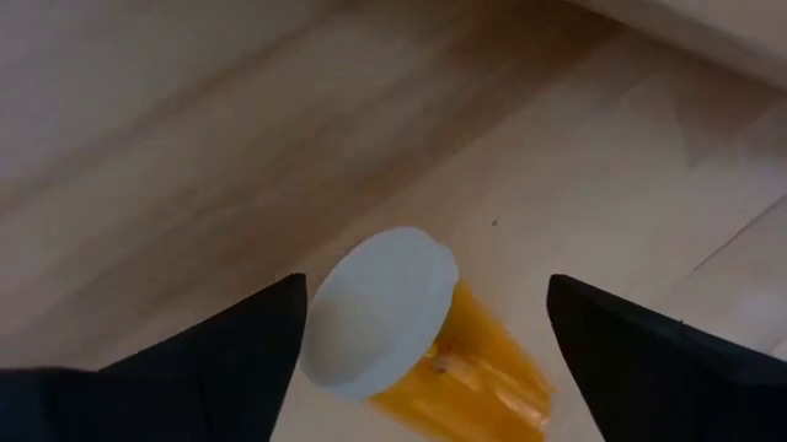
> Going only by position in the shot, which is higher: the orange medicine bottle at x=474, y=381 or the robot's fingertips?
In the shot, the robot's fingertips appear higher than the orange medicine bottle at x=474, y=381.
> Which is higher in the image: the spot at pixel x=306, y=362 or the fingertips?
The fingertips are higher in the image.
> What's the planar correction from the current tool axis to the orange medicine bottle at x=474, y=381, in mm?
In the tool frame, pointing the fingers straight at the orange medicine bottle at x=474, y=381 calls for a shift of 15 millimeters right and 37 millimeters down.
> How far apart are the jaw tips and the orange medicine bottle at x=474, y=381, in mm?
About 40 millimeters from the orange medicine bottle at x=474, y=381.
